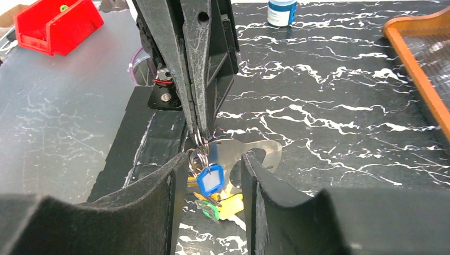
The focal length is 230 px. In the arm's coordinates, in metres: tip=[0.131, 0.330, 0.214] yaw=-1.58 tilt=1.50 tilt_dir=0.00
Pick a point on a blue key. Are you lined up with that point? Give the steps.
Blue key: at (210, 179)
Going straight down, the gripper lands at: (217, 173)
Offset right in the picture ~ -0.006 m
Offset up in the picture ~ -0.004 m
Picture right, in the arm's axes = (cos(yaw), sin(yaw)) = (cos(-1.58), sin(-1.58)) = (-0.009, -1.000)
Picture up, in the arm's axes = (-sin(yaw), cos(yaw)) = (1.000, -0.009)
Move = offset right * picture right + offset up * picture up = -0.006 * (-0.009, -1.000) + (-0.004) * (1.000, -0.009) = (-0.004, 0.006) m
Target = tip + move = (0.131, 0.330) + (-0.004, 0.006) = (0.127, 0.336) m
Distance to move = sqrt((-0.004)**2 + 0.006**2) = 0.007 m
Lined up (within 0.02 m)? 0.007 < 0.02, so yes
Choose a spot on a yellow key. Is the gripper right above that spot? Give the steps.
Yellow key: at (236, 204)
Going straight down, the gripper lands at: (217, 173)
Offset right in the picture ~ 0.011 m
Offset up in the picture ~ 0.024 m, after correcting for the viewing angle (in raw pixels, the point is below the landing spot)
Picture right, in the arm's axes = (cos(yaw), sin(yaw)) = (cos(-1.58), sin(-1.58)) = (-0.009, -1.000)
Picture up, in the arm's axes = (-sin(yaw), cos(yaw)) = (1.000, -0.009)
Move = offset right * picture right + offset up * picture up = 0.011 * (-0.009, -1.000) + 0.024 * (1.000, -0.009) = (0.024, -0.011) m
Target = tip + move = (0.131, 0.330) + (0.024, -0.011) = (0.155, 0.319) m
Distance to move = sqrt(0.024**2 + (-0.011)**2) = 0.026 m
Lined up (within 0.02 m)? 0.026 >= 0.02, so no
